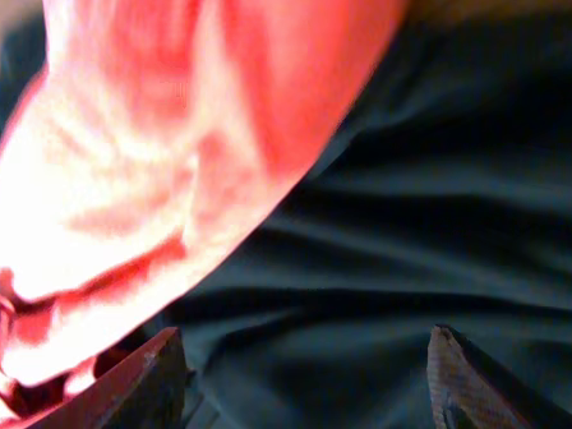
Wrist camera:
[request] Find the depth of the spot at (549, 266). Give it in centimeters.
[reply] Around 15.2 cm.
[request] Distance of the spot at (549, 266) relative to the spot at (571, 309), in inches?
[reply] Around 0.8 in.
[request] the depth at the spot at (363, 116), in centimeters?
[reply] Around 16.7 cm.
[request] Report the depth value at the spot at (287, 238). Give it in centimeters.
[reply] Around 19.4 cm.
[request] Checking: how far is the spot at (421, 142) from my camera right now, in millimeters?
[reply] Around 160 mm.
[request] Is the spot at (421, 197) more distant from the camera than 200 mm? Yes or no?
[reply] No.
